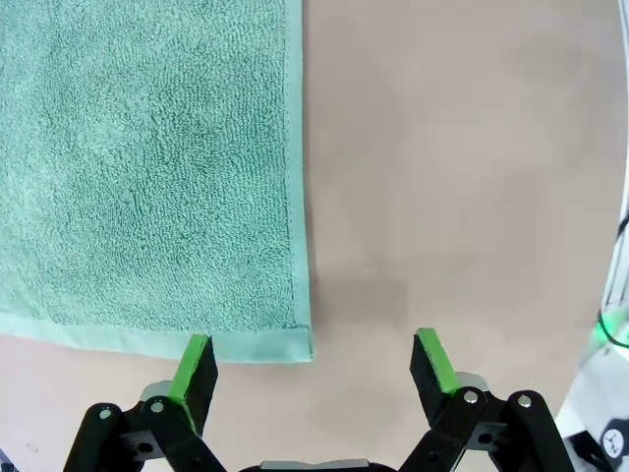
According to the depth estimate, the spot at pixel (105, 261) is 16.5 cm from the camera.
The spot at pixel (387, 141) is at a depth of 14.3 cm.
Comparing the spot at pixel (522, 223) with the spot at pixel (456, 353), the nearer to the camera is the spot at pixel (522, 223).
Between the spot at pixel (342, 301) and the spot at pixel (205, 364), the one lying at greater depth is the spot at pixel (342, 301).
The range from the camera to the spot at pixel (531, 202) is 15.0 cm.
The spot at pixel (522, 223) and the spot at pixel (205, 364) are 15.5 cm apart.
